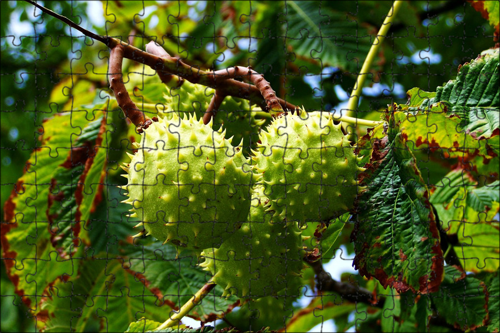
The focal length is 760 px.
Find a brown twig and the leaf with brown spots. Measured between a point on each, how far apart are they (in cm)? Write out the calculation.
Brown twig: at (208, 77), depth ≈ 35.3 cm
Leaf with brown spots: at (396, 222), depth ≈ 32.4 cm
Difference in the image plane ≈ 10.5 cm
Depth difference = 35.3 - 32.4 = 2.9 cm
Straight-line distance = √(difference in the image plane² + depth difference²) = √(10.5² + 2.9²) = 10.9 cm
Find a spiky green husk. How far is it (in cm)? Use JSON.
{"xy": [188, 183], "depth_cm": 30.0}
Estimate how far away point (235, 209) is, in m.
0.31
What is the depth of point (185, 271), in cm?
41.9
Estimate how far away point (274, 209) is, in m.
0.32
